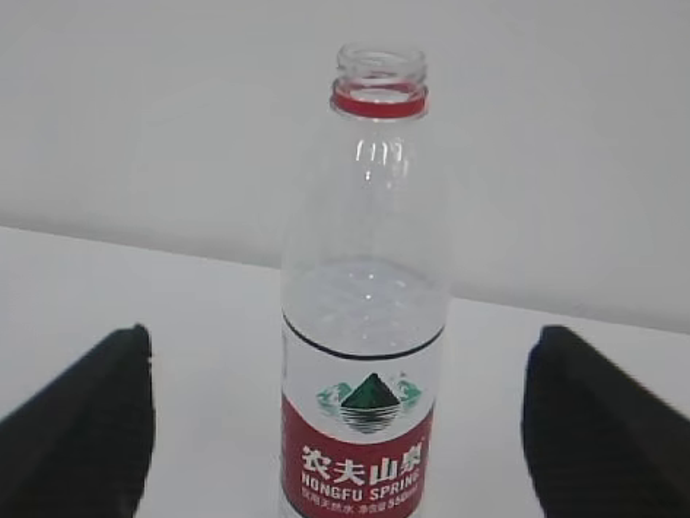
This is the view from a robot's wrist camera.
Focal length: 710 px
- camera distance the spot at pixel (x=482, y=263) minus the spot at pixel (x=626, y=470) (inches): 17
- camera distance the spot at pixel (x=460, y=57) minus the spot at pixel (x=142, y=419) (inches): 13
- camera distance the spot at pixel (x=654, y=174) minus the spot at pixel (x=191, y=498) (inches): 4
- the spot at pixel (x=390, y=320) observed depth (inches): 10
- the spot at pixel (x=390, y=320) to the spot at pixel (x=191, y=498) dist (inches): 7
- the spot at pixel (x=654, y=174) distance from the spot at pixel (x=482, y=263) (inches): 5
